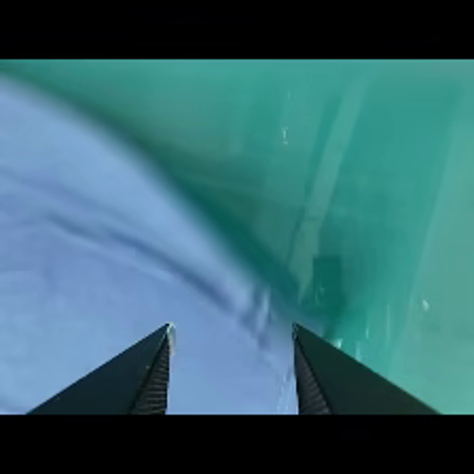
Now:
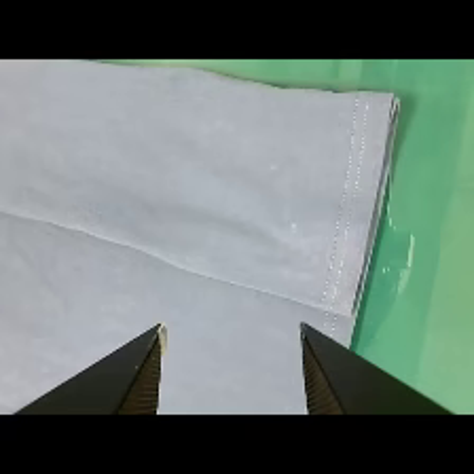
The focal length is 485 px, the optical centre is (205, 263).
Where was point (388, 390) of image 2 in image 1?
on the gripper
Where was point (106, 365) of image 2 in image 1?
on the gripper
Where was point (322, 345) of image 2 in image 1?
on the gripper
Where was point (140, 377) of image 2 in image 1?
on the gripper
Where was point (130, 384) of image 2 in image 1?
on the gripper
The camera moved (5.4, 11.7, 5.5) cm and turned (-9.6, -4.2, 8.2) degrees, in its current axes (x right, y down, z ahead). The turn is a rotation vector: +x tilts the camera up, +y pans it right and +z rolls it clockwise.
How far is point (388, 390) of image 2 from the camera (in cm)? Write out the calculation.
In image 1: it moves with the camera, so can't triangulate
Depth ≈ 11.9 cm
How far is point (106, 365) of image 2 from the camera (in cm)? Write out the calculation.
In image 1: it moves with the camera, so can't triangulate
Depth ≈ 12.7 cm
